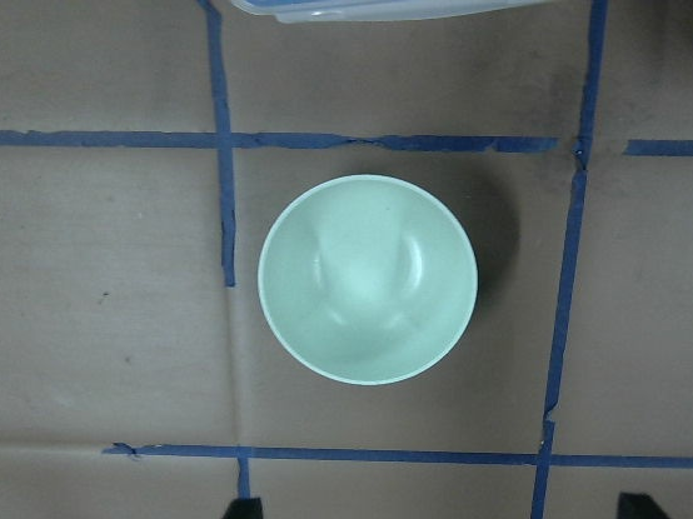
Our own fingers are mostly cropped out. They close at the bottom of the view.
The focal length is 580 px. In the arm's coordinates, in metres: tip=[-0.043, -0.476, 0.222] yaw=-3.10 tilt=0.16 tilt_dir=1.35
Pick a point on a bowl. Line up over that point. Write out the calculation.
Bowl: at (368, 269)
Going straight down, the gripper lands at: (427, 308)
Gap right in the picture ≈ -0.038 m
Gap up in the picture ≈ 0.024 m
Picture right, in the arm's axes = (cos(yaw), sin(yaw)) = (cos(-3.10), sin(-3.10)) = (-0.999, -0.042)
Picture up, in the arm's axes = (-sin(yaw), cos(yaw)) = (0.042, -0.999)
Move = gap right × picture right + gap up × picture up = -0.038 × (-0.999, -0.042) + 0.024 × (0.042, -0.999) = (0.039, -0.022) m
Target = tip + move = (-0.043, -0.476) + (0.039, -0.022) = (-0.004, -0.498) m
Distance to move = √(0.039² + (-0.022)²) = 0.045 m
Lined up before moving (within 0.02 m)? 0.045 ≥ 0.02, so no
